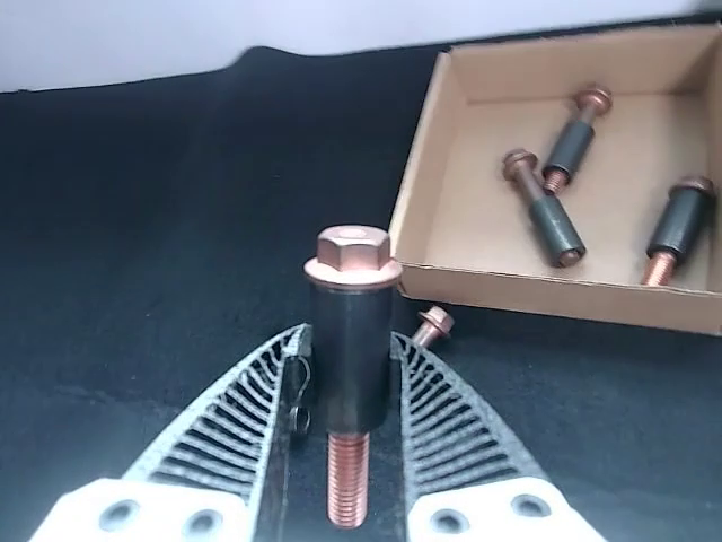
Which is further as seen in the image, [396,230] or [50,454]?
[50,454]

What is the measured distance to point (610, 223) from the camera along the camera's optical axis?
0.863 feet

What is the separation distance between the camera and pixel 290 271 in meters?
0.319

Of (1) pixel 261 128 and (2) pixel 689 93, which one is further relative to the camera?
(1) pixel 261 128

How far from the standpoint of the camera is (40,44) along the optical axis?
0.512 meters

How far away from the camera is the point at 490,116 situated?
32.8 cm

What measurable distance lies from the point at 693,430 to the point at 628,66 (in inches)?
7.67

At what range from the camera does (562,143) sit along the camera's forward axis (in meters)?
0.279

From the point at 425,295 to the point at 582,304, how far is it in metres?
0.075

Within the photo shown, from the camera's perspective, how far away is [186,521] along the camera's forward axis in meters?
0.071

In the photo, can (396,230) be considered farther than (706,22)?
No

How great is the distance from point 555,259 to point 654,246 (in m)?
0.043

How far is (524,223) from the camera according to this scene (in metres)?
0.280

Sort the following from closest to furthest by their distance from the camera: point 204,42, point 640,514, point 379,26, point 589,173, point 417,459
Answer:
point 417,459 → point 640,514 → point 589,173 → point 379,26 → point 204,42

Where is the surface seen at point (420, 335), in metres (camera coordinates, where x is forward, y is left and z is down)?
(0.255, -0.032, 0.036)

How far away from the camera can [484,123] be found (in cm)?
32.7

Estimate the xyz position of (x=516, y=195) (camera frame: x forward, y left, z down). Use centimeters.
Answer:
(29.1, -9.0, -3.8)

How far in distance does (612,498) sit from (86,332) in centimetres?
32.6

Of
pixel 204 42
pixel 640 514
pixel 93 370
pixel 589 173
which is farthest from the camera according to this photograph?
pixel 204 42

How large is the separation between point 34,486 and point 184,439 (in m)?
0.286

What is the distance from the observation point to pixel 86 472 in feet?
0.967

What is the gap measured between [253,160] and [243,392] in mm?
301

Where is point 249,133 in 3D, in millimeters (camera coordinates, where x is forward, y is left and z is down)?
(402, 84, -102)
